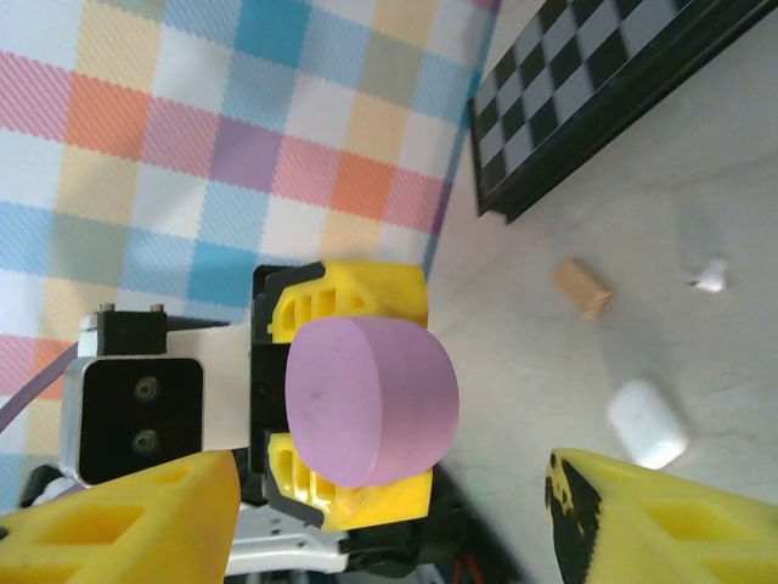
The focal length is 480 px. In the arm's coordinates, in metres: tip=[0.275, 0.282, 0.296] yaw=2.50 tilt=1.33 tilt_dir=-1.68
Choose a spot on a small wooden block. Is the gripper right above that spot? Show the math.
Small wooden block: at (582, 287)
Spot straight below the gripper: right of the picture
Error right in the picture ≈ -0.162 m
Error up in the picture ≈ 0.199 m
Picture right, in the arm's axes = (cos(yaw), sin(yaw)) = (cos(2.50), sin(2.50)) = (-0.801, 0.598)
Picture up, in the arm's axes = (-sin(yaw), cos(yaw)) = (-0.598, -0.801)
Move = error right × picture right + error up × picture up = -0.162 × (-0.801, 0.598) + 0.199 × (-0.598, -0.801) = (0.011, -0.256) m
Goal = tip + move = (0.275, 0.282) + (0.011, -0.256) = (0.286, 0.026) m
Length of the move = √(0.011² + (-0.256)²) = 0.256 m
Lined up (within 0.02 m)? 0.256 ≥ 0.02, so no
